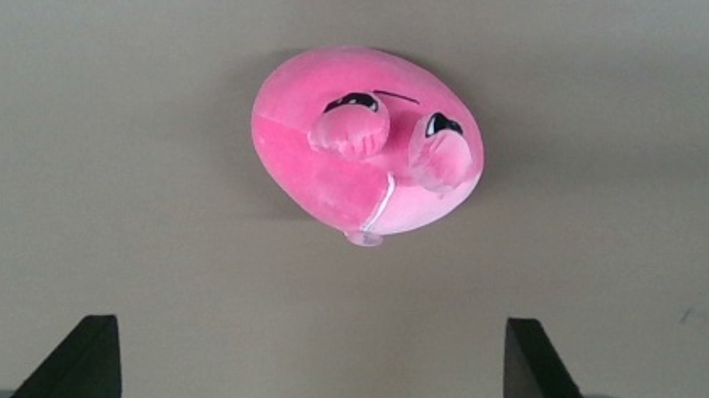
How far is the pink toy displaced sideways from the gripper fingers (inches)? Right by 0.7 inches.
distance from camera to the pink toy (inches)? Approx. 16.7 inches.
Up or down from the gripper's aim in the wrist cam: how far to the pink toy (inches)? Up by 0.9 inches.
